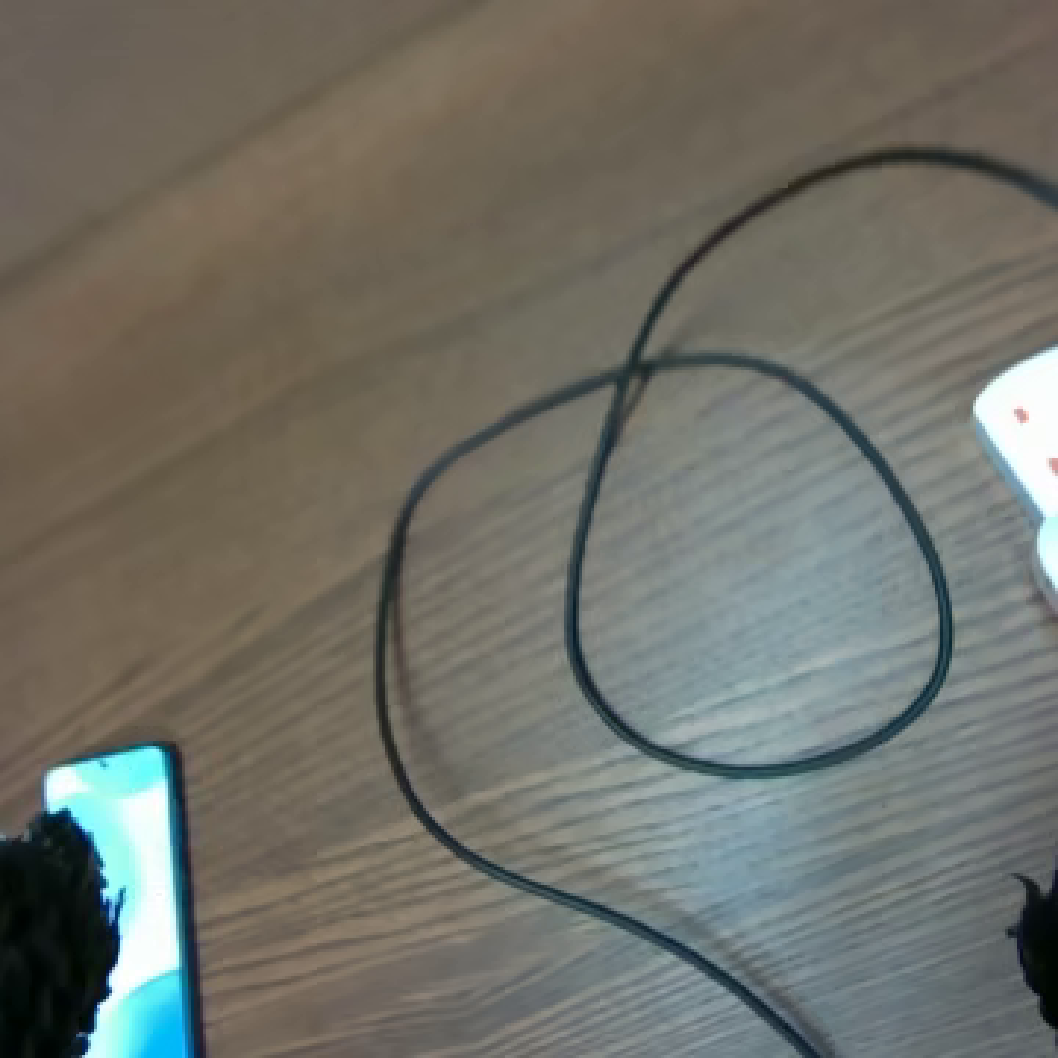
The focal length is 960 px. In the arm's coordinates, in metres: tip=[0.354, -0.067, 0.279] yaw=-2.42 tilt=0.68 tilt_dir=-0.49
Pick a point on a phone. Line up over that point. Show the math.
Phone: at (113, 789)
Spot straight below the gripper: (802, 763)
Offset right in the picture ≈ -0.320 m
Offset up in the picture ≈ -0.017 m
Picture right, in the arm's axes = (cos(yaw), sin(yaw)) = (cos(-2.42), sin(-2.42)) = (-0.751, -0.661)
Picture up, in the arm's axes = (-sin(yaw), cos(yaw)) = (0.661, -0.751)
Move = offset right * picture right + offset up * picture up = -0.320 * (-0.751, -0.661) + (-0.017) * (0.661, -0.751) = (0.229, 0.224) m
Target = tip + move = (0.354, -0.067) + (0.229, 0.224) = (0.583, 0.157) m
Distance to move = sqrt(0.229^2 + 0.224^2) = 0.320 m
Lined up already (within 0.02 m)? 0.320 >= 0.02, so no
